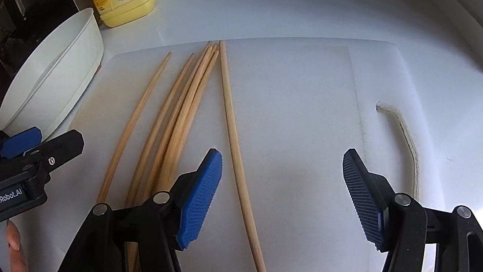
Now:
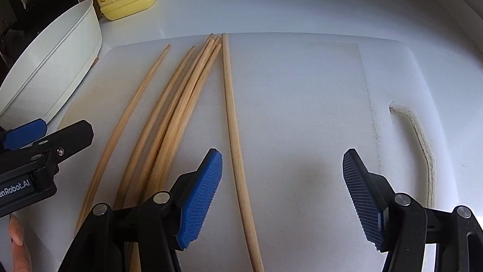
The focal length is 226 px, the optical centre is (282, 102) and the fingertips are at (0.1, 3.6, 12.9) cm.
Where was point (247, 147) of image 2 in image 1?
[247, 146]
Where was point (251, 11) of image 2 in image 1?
[246, 16]
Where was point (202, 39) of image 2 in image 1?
[201, 46]
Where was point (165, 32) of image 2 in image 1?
[165, 38]
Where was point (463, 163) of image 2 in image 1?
[450, 157]
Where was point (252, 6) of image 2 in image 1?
[248, 10]
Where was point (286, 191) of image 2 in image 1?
[282, 187]
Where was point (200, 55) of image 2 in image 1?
[199, 62]
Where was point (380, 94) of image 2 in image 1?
[368, 93]
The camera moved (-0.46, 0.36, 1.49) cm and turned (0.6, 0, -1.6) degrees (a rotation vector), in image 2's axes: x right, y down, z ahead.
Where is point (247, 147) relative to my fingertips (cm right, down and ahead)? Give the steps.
Same point in image 1: (247, 146)
Lens distortion: small
With the camera's turn undone = (247, 146) rotated by (-0.6, 0, 1.6) degrees = (246, 147)
Shift in x = 246 − 247 = -1 px, too small to triangulate
Depth ≈ 14.6 cm
Right of the camera = (x − centre x) × depth ÷ focal length = (247 − 282) × 14.6 ÷ 226 = -2.3 cm
Down from the camera = (y − centre y) × depth ÷ focal length = (147 − 102) × 14.6 ÷ 226 = 2.9 cm
Offset = (right, down, depth) − fingertips = (-2.3, 2.9, 14.6) − (0.1, 3.6, 12.9) = (-2.4, -0.7, 1.7) cm
Would closing now pinch that exact spot? no
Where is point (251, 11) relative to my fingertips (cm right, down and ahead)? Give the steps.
Same point in image 1: (246, 16)
Lens distortion: small
With the camera's turn undone = (246, 16) rotated by (-0.6, 0, 1.6) degrees = (249, 18)
Shift in y = 18 − 11 = 7 px, too small to triangulate
Depth ≈ 28.4 cm
Right of the camera ≈ -4.3 cm
Down from the camera ≈ -12.2 cm
Offset = (right, down, depth) − fingertips = (-4.3, -12.2, 28.4) − (0.1, 3.6, 12.9) = (-4.4, -15.8, 15.5) cm
Would closing now pinch that exact spot? no
